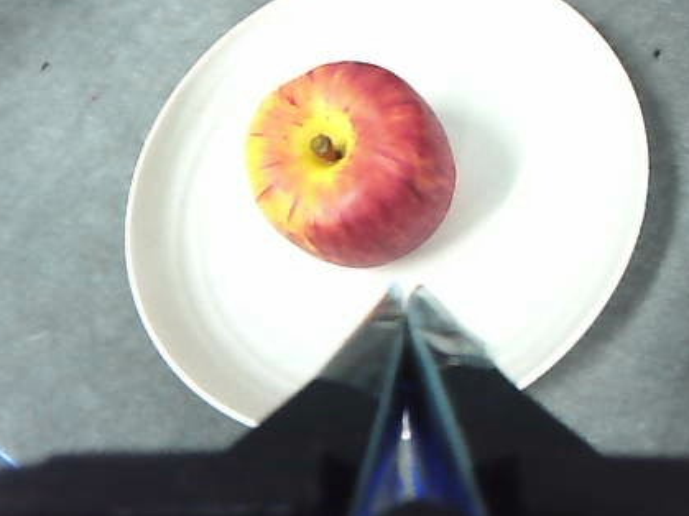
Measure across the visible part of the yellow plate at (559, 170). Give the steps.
Physical size ≈ 20.0 cm
Edge pixels: (125, 220), (646, 147)
Size in pixels = √((646 − 125)² + (220 − 147)²) = 526 px
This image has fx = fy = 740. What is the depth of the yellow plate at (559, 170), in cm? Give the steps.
Distance from the camera = focal length × physical size ÷ size in pixels = 740 × 20.0 ÷ 526 = 28.1 cm
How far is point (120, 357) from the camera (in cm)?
29.6
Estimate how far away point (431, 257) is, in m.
0.279
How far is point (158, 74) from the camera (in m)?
0.363
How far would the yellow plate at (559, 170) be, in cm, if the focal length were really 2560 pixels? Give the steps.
Distance from the camera = focal length × physical size ÷ size in pixels = 2560 × 20.0 ÷ 526 = 97.3 cm
